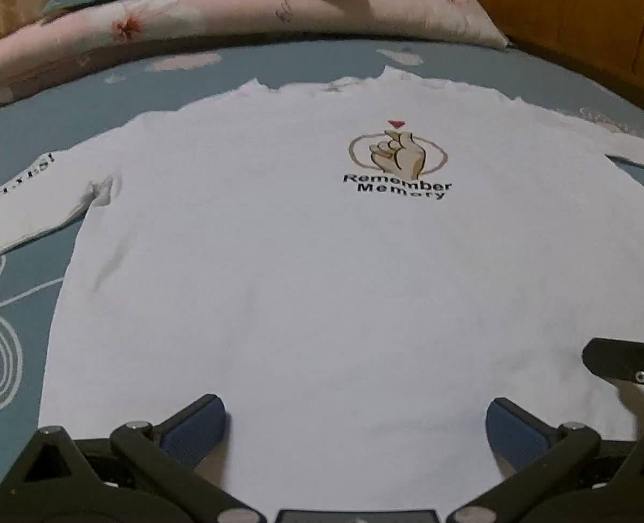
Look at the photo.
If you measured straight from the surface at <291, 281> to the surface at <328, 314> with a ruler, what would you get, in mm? 27 mm
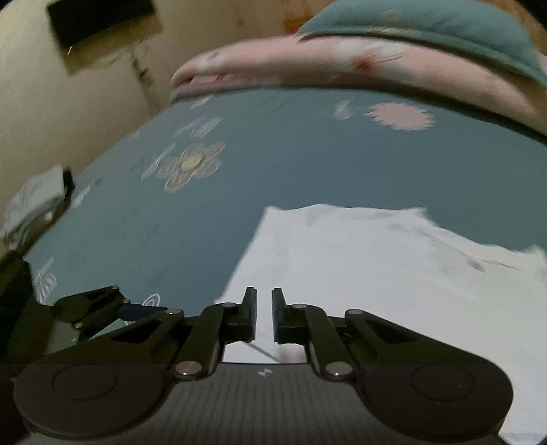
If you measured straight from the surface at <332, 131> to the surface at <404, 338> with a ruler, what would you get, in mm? 464 mm
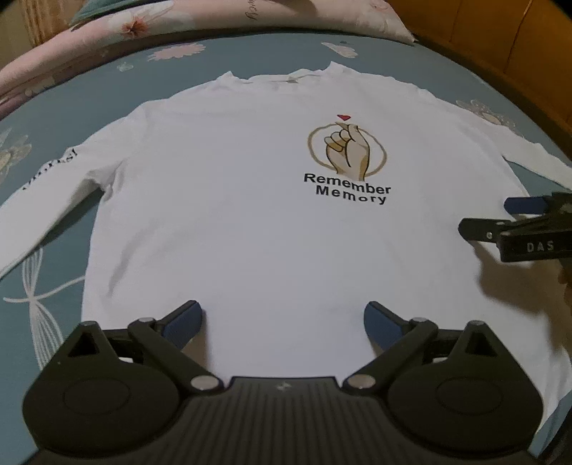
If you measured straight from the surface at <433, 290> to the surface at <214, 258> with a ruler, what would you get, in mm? 150 mm
